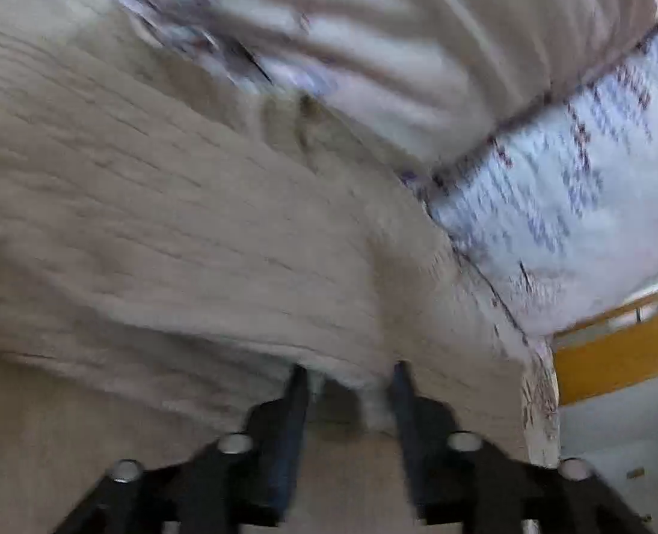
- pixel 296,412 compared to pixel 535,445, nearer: Pixel 296,412.
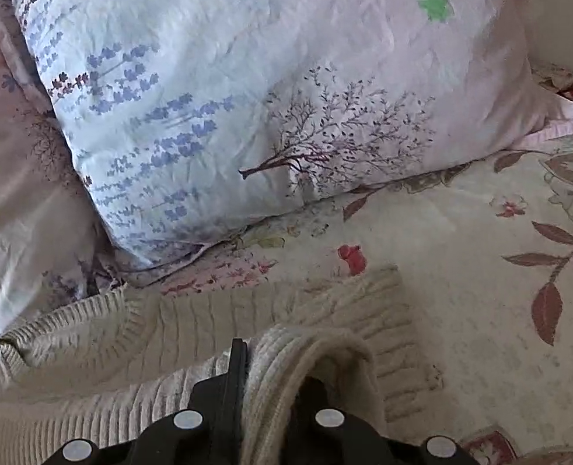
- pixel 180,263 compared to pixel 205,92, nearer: Pixel 205,92.
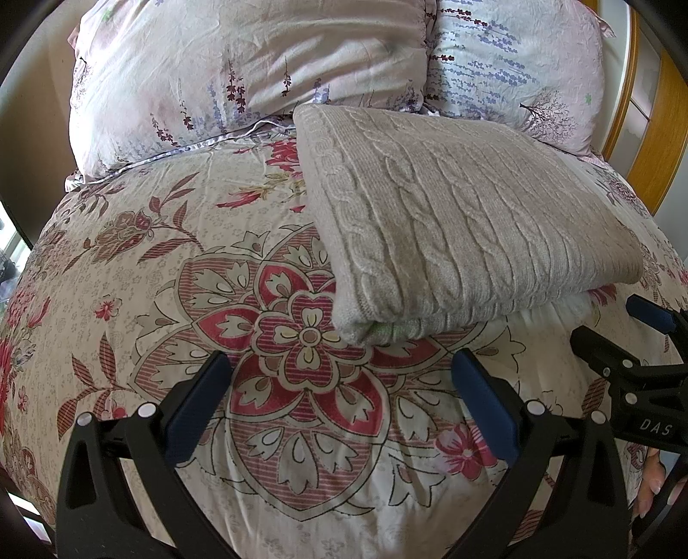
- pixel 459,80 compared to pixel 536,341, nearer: Pixel 536,341.
